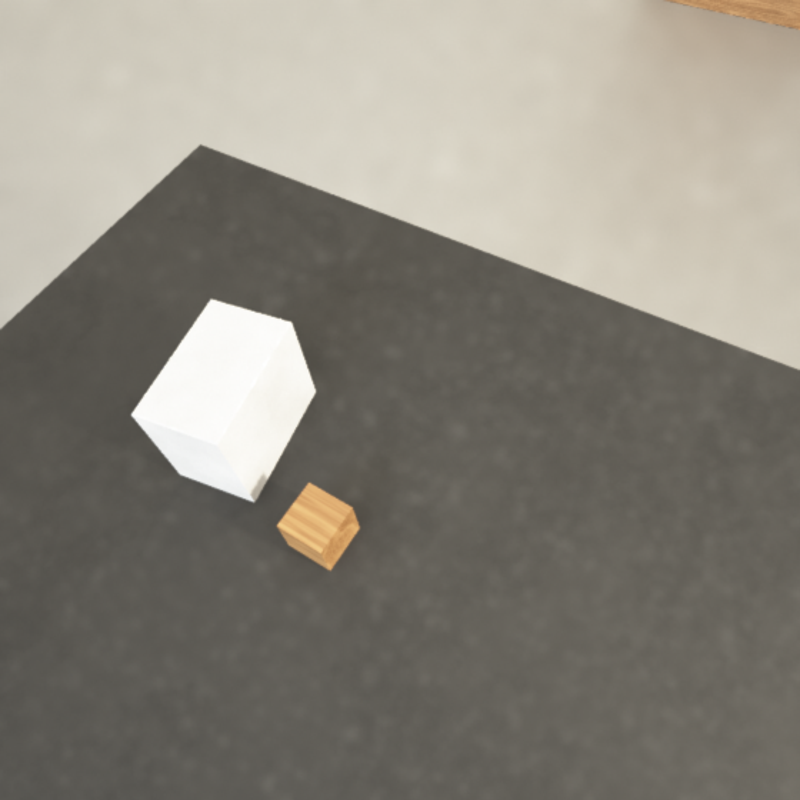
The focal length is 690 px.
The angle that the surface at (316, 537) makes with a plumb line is 89 deg.
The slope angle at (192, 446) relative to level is 90 deg.
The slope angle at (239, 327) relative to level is 0 deg.
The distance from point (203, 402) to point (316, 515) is 0.080 m.
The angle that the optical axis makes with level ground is 58 deg.
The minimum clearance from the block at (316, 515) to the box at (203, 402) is 0.032 m.
